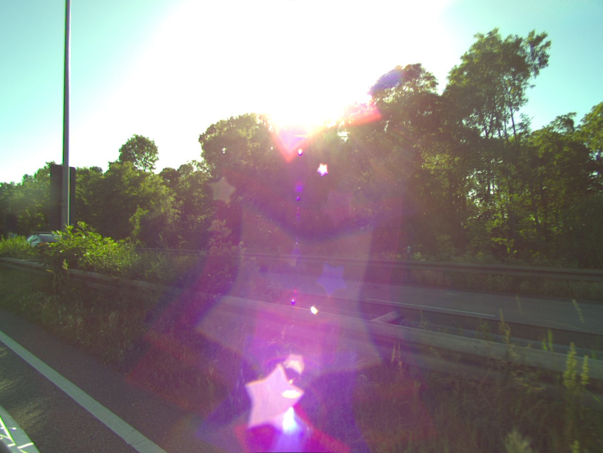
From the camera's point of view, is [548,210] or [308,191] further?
[548,210]

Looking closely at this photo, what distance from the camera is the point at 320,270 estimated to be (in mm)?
15981

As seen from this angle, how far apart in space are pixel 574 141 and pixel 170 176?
68.4 m

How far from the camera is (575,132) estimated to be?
138 feet

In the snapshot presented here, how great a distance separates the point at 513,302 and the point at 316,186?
13.5 metres

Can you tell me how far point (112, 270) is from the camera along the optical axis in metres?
6.16

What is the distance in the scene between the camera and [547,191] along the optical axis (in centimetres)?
5262

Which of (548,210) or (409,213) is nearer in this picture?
(409,213)

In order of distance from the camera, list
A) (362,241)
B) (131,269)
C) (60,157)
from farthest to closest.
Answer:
1. (362,241)
2. (60,157)
3. (131,269)

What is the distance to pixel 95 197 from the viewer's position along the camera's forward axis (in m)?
37.9

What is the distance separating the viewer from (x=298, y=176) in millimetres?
18779

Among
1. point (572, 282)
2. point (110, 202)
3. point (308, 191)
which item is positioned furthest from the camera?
point (110, 202)

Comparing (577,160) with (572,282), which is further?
(577,160)

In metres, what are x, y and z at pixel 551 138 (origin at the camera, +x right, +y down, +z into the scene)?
(29.44, -10.08, 44.99)

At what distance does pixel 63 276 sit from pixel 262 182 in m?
14.4

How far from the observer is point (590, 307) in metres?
8.96

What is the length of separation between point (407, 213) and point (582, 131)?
26332 millimetres

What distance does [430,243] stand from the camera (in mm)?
29950

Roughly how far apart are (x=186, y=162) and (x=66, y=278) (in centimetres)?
6345

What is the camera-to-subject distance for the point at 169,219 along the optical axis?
114 ft

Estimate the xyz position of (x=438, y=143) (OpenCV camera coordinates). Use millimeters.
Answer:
(10225, -6006, 28252)

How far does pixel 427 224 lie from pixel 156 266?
24459mm

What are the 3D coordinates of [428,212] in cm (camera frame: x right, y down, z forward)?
(1007, -109, 3013)
